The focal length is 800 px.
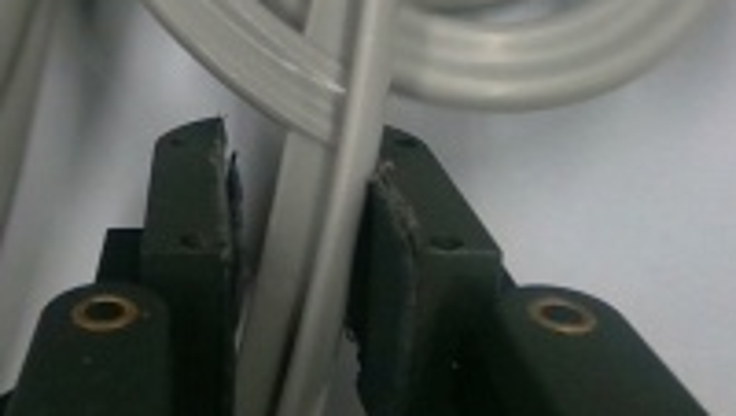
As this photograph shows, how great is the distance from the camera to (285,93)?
82mm

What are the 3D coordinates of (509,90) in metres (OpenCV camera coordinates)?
(0.017, -0.015, 0.105)

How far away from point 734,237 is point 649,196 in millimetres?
11

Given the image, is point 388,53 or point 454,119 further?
point 454,119

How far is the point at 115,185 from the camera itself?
0.387 ft

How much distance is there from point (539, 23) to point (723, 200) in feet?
0.119

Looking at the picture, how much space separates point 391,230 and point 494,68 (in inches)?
1.37

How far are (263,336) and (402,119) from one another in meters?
0.048

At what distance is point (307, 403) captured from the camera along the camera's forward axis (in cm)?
8.6

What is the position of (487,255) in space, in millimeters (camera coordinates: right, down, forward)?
(10, 4, 74)

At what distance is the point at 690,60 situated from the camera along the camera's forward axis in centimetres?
12.4

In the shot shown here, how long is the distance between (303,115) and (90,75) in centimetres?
5.4

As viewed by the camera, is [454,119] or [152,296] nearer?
[152,296]

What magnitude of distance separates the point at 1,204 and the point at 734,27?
110 millimetres

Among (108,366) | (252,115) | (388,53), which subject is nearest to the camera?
(108,366)

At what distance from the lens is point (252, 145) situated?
0.345 feet

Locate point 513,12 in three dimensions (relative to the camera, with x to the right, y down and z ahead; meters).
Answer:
(0.021, -0.030, 0.124)

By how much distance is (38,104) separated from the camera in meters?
0.119

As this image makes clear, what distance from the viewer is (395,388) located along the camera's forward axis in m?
0.078

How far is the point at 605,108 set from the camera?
12.2 centimetres

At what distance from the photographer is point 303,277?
8.5cm

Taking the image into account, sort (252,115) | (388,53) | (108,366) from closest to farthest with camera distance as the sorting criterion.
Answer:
1. (108,366)
2. (388,53)
3. (252,115)

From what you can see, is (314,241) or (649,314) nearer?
(314,241)
